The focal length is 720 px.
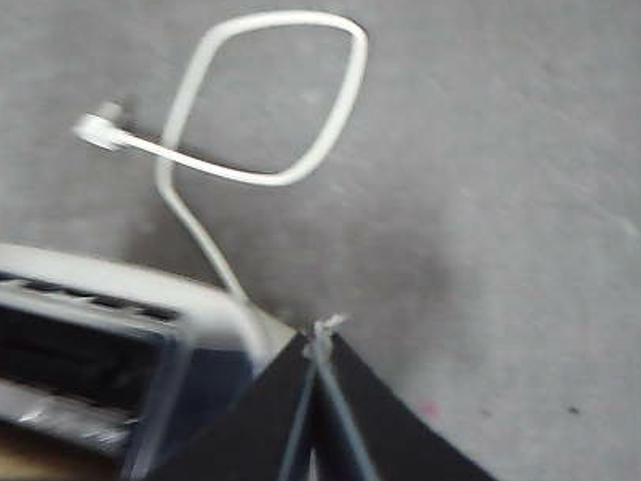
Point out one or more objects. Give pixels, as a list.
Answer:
- white power cord (269,104)

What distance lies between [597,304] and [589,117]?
0.134 meters

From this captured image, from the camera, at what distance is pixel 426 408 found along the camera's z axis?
48.1cm

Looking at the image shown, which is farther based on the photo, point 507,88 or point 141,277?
point 507,88

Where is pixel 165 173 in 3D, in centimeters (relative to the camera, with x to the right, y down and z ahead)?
(-13.1, -5.7, 61.0)

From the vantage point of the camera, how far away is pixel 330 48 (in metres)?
0.594

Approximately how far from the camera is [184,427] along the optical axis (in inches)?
13.03

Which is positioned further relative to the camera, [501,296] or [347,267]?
[347,267]

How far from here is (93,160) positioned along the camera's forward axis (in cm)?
64.3

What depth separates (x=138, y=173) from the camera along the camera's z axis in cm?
62.2

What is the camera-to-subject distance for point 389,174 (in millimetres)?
542

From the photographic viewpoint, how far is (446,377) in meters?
0.482

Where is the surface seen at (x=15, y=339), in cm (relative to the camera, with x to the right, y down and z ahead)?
(-18.4, 6.0, 44.3)

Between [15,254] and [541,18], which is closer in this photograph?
[15,254]

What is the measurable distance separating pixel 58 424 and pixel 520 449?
10.73 inches

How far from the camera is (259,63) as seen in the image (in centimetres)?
61.4

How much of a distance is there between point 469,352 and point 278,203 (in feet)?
0.614

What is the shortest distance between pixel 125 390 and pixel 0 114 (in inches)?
16.85
